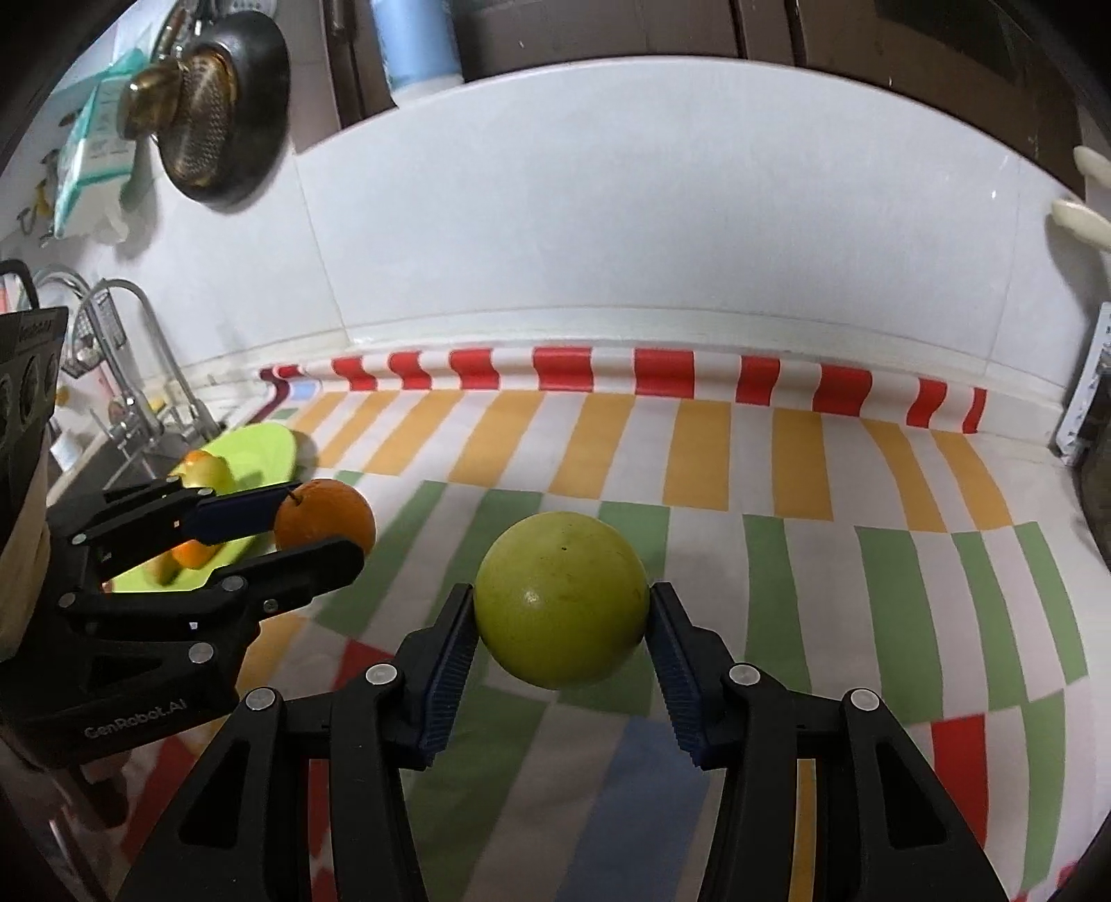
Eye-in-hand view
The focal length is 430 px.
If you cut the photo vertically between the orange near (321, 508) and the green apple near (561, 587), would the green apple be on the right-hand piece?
yes

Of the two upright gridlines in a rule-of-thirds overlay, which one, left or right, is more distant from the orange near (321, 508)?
right

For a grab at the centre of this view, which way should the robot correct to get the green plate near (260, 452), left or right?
left

